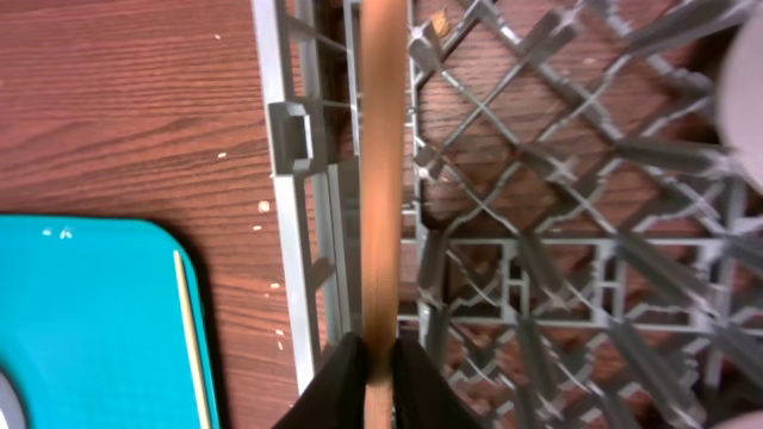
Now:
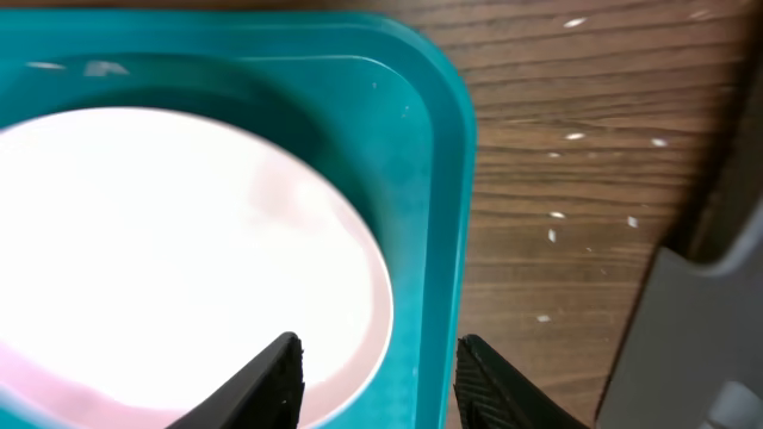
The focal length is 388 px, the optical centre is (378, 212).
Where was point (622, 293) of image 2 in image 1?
hidden
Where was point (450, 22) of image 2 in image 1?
[202, 225]
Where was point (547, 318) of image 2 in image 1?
hidden
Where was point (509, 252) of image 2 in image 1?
[259, 352]
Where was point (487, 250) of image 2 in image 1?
[245, 348]
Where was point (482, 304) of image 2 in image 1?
[251, 386]
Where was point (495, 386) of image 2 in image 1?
on the gripper
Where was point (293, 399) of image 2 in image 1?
on the gripper
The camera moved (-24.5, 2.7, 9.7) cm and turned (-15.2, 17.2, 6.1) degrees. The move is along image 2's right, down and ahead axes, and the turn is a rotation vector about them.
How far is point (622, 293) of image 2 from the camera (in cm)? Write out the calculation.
Match in image 1: hidden, so can't triangulate
Depth ≈ 21.6 cm
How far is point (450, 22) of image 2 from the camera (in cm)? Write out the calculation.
Match in image 1: (202, 225)
Lens distortion: small
With the camera's turn undone = (202, 225) rotated by (15.2, -17.2, -6.1) degrees = (24, 142)
Parallax in x = 24 - 450 = -426 px
Pixels from centre = 24 - 378 = -354 px
Depth = (focal length × move right - pixels from centre × move ahead) / parallax = (388 × (-24.5) - (-354) × 9.7) / (-426) = (-9506 - (-3433.8)) / (-426) = -6072.2 / (-426) = 14.3 cm
